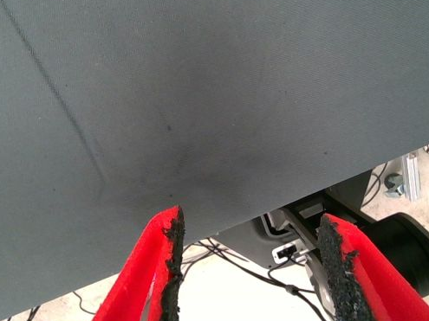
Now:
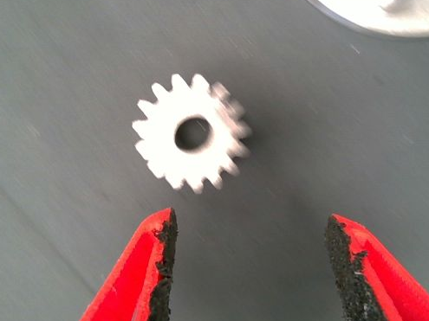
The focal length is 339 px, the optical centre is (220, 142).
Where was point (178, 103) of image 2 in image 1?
out of view
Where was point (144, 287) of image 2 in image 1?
on the gripper
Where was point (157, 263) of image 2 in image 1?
on the gripper
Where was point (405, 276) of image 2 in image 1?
on the gripper
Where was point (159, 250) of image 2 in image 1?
on the gripper
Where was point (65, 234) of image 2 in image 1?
out of view
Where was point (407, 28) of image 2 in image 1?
out of view
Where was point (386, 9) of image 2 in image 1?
out of view
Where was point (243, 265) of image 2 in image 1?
out of view
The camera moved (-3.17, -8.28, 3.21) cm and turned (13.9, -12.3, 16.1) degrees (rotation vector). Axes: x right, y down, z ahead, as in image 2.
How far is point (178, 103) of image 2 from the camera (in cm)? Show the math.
In image 1: out of view, so can't triangulate
Depth by eye ≈ 12.6 cm
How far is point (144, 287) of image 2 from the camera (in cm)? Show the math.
In image 1: it moves with the camera, so can't triangulate
Depth by eye ≈ 7.0 cm
